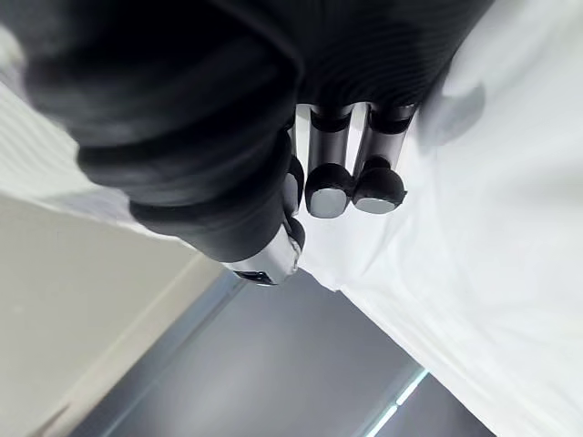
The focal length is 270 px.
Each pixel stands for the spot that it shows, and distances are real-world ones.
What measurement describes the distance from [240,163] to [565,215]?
0.140 m

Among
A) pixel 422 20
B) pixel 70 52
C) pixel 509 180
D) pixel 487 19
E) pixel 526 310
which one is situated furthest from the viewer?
pixel 526 310

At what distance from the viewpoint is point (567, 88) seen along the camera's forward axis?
0.083 metres

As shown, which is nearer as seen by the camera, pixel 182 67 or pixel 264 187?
pixel 182 67

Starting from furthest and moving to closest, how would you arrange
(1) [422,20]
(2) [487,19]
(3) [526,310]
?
(3) [526,310], (2) [487,19], (1) [422,20]

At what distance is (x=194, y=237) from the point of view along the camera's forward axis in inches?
2.74

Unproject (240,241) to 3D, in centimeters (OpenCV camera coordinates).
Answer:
(-1.2, 0.4, 7.6)

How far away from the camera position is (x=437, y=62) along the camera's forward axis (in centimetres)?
7.7

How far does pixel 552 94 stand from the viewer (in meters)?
0.087

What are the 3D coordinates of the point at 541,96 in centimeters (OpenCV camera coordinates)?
(8.6, -4.4, 9.0)

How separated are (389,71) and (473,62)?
0.152ft

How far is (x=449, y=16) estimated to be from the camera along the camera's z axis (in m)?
0.062

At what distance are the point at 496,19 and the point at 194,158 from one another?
4.00 inches

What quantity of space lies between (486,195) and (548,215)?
0.99 inches

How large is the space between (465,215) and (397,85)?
0.105m

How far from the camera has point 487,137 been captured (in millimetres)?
113

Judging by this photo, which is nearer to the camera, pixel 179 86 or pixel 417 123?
pixel 179 86

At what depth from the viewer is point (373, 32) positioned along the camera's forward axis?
0.060 m

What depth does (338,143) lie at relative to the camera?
0.111 meters

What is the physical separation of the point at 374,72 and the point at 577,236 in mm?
119

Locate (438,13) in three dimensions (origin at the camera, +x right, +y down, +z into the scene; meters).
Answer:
(0.035, -0.048, 0.061)

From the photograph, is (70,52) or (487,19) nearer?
(70,52)

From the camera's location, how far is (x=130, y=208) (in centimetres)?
6.7
